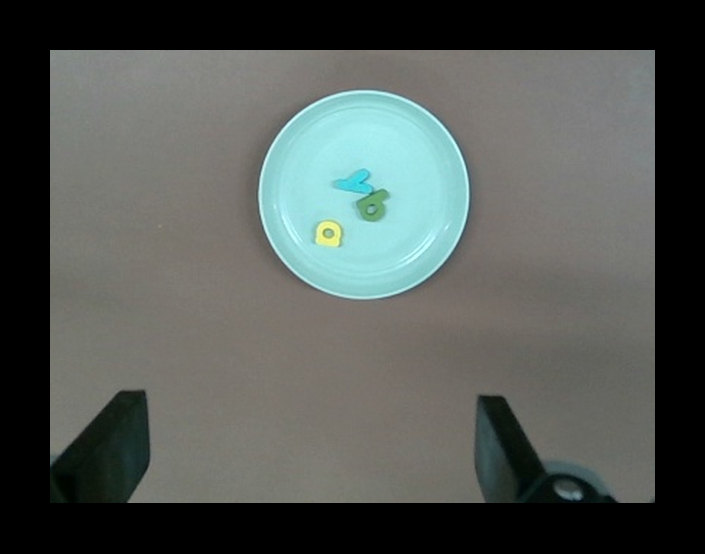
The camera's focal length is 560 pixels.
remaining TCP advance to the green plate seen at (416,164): 38 cm
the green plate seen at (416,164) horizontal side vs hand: right
